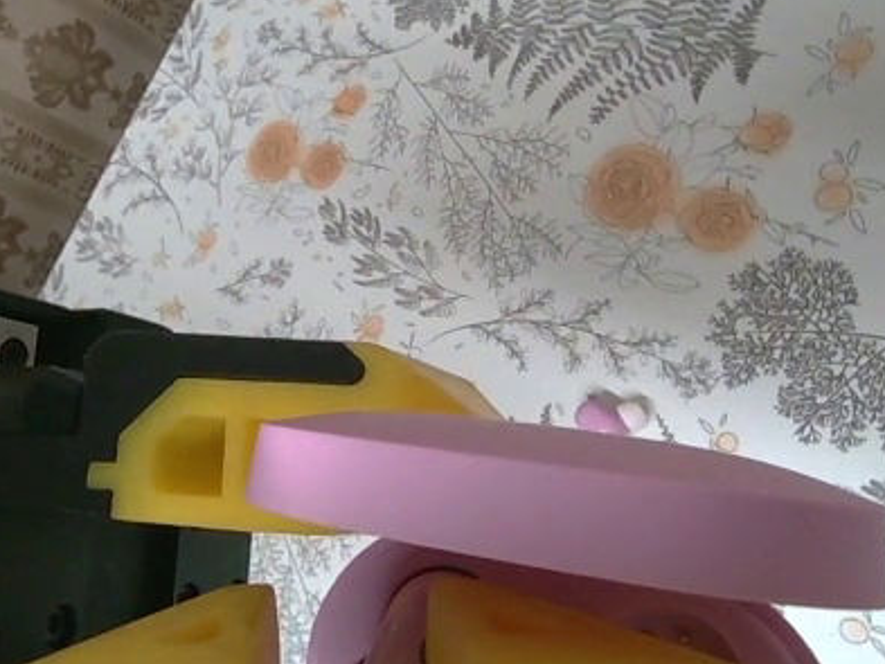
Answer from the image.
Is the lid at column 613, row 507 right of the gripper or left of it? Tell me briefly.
Right, as far as I can tell.
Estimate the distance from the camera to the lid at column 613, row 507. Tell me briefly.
It's 6.7 centimeters away.
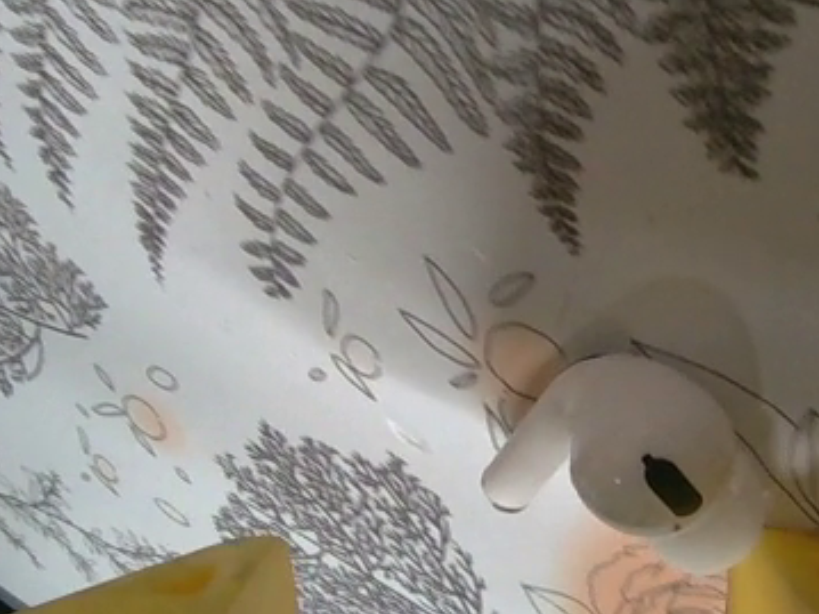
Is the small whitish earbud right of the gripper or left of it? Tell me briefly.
Right, as far as I can tell.
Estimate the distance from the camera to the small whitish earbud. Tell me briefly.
It's 8.3 centimeters away.
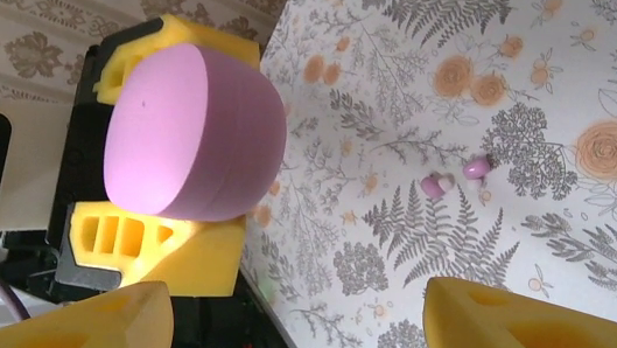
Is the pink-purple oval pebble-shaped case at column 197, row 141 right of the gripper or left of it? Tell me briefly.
Left, as far as I can tell.
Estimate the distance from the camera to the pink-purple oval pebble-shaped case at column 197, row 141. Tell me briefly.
It's 9.4 centimeters away.
